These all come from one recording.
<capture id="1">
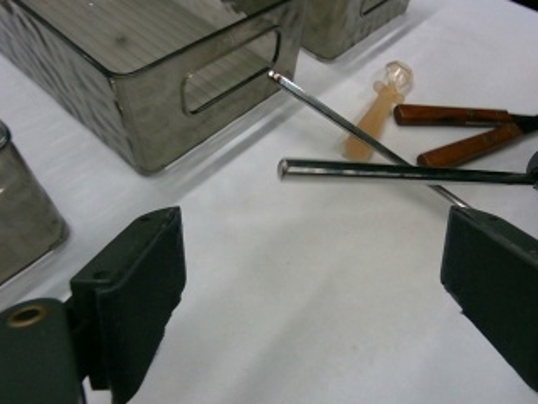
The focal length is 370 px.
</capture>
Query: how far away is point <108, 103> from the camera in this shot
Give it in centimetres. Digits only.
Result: 19.5
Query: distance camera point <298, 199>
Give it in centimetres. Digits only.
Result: 23.5
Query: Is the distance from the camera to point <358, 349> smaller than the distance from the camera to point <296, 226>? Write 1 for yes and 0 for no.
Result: 1
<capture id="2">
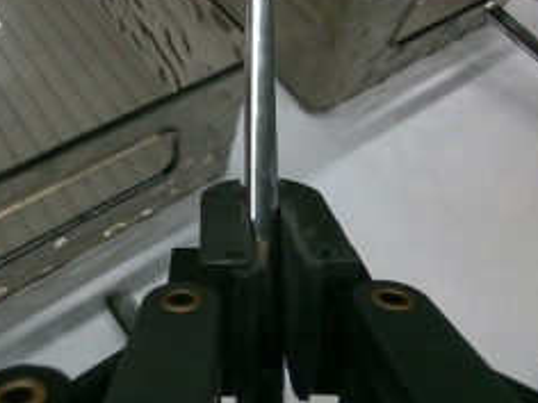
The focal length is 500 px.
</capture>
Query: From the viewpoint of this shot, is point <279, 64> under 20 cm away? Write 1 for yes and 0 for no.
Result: 0
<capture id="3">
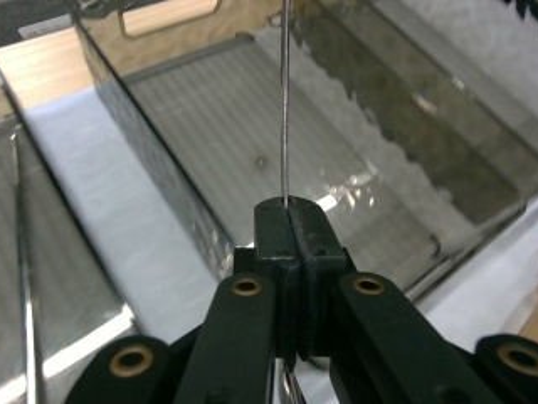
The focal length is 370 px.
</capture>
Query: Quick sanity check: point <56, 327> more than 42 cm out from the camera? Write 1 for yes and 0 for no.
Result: 0
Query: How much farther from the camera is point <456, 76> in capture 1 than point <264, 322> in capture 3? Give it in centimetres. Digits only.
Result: 26.6
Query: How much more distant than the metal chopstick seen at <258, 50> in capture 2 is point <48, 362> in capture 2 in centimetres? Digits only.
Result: 5.1
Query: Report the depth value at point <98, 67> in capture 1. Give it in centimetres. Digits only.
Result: 17.4
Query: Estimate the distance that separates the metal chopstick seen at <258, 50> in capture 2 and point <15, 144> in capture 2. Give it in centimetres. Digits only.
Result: 14.2
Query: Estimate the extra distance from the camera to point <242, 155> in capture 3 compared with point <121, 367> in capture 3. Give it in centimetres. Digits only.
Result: 22.4
